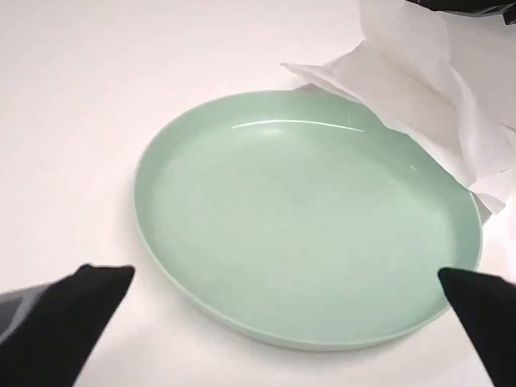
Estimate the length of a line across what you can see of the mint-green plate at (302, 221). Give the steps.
Real size ≈ 18.5 cm
Edge pixels: (166, 125), (438, 314)
Apparent size = √((438 − 166)² + (314 − 125)²) = 331 px
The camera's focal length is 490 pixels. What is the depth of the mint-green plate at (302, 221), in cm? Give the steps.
Distance = focal length × real size / apparent size = 490 × 18.5 / 331 = 27.4 cm
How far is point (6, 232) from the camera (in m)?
0.238
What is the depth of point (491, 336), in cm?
8.9
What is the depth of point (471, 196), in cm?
29.2
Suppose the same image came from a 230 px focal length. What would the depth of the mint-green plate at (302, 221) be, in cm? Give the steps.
Distance = focal length × real size / apparent size = 230 × 18.5 / 331 = 12.9 cm
